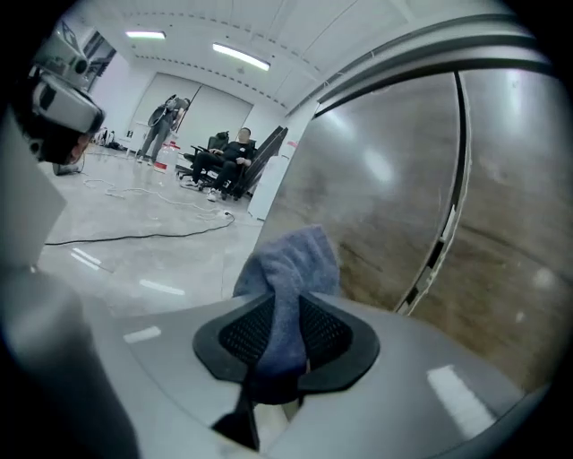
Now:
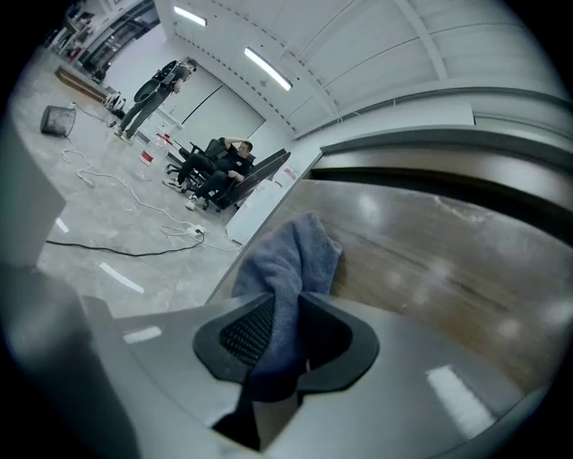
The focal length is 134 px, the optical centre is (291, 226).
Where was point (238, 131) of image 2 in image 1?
[231, 122]
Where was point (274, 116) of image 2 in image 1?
[260, 99]
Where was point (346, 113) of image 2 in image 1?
[330, 75]
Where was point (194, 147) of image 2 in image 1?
[196, 149]
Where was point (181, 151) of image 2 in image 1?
[186, 156]
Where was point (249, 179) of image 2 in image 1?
[256, 163]
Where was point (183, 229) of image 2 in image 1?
[214, 214]
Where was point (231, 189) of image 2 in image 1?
[242, 176]
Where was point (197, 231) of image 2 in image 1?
[226, 214]
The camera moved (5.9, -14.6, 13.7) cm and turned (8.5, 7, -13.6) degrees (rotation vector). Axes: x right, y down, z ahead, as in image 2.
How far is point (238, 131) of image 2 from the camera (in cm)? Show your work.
In image 1: (231, 122)
Lens distortion: too large to triangulate
Depth ≈ 291.8 cm
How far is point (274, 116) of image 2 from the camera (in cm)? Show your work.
In image 1: (260, 99)
Lens distortion: too large to triangulate
Depth ≈ 306.4 cm
